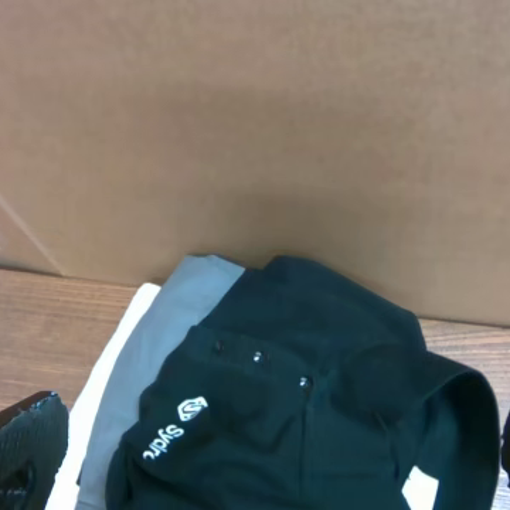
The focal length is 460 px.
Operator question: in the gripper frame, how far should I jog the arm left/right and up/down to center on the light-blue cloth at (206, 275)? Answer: 7.9 centimetres to the left, 14.0 centimetres down
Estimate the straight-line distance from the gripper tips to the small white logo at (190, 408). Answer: roughly 25.8 centimetres
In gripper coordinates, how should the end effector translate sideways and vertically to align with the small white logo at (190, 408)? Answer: 7.0 centimetres to the left, 17.3 centimetres down
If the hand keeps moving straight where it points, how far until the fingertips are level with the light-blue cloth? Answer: roughly 32.0 centimetres
